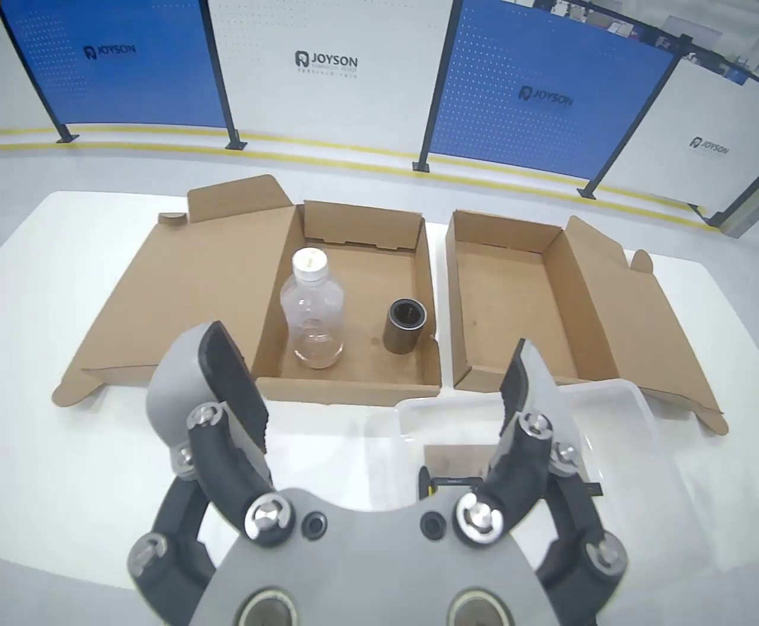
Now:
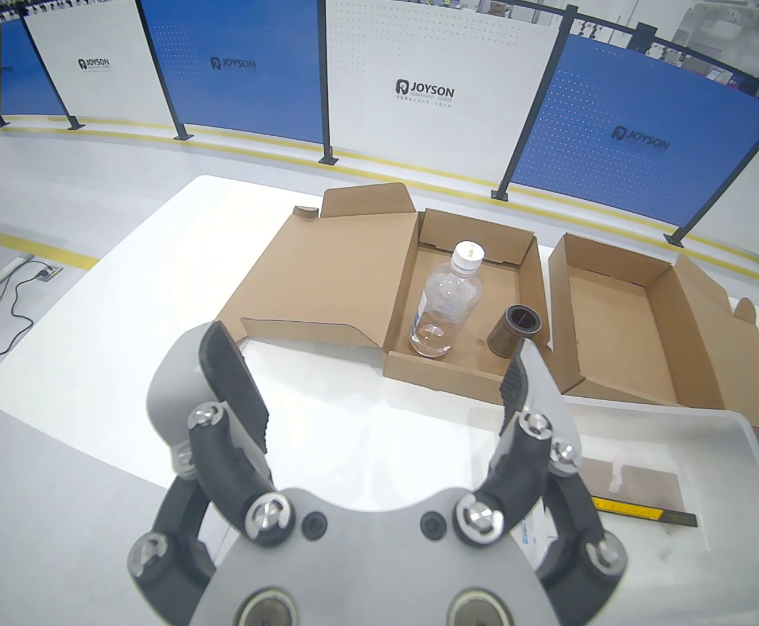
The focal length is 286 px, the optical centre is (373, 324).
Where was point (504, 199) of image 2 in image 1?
[425, 170]
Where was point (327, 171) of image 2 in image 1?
[235, 158]
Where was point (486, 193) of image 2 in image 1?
[407, 166]
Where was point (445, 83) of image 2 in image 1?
[347, 52]
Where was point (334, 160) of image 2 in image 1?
[243, 144]
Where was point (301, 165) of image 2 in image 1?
[205, 153]
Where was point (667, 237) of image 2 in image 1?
[580, 191]
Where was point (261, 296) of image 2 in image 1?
[119, 331]
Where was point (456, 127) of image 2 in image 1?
[366, 100]
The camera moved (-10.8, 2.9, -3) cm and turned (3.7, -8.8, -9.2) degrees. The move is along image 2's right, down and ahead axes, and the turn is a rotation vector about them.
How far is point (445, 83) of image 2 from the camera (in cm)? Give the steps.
In image 1: (347, 52)
Lens distortion: too large to triangulate
Estimated depth ≈ 179.1 cm
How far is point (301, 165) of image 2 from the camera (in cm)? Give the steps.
In image 1: (205, 153)
Lens distortion: too large to triangulate
Estimated depth ≈ 232.4 cm
